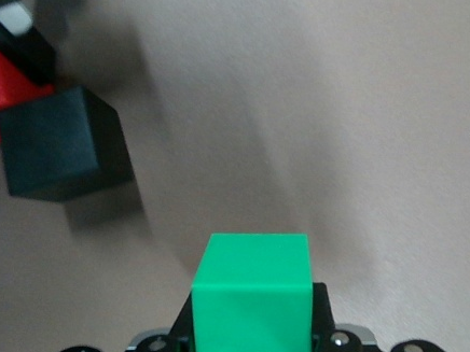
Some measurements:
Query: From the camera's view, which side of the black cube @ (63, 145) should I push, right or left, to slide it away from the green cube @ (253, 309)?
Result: right
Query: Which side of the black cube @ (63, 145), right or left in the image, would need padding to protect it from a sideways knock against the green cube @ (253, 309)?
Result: right
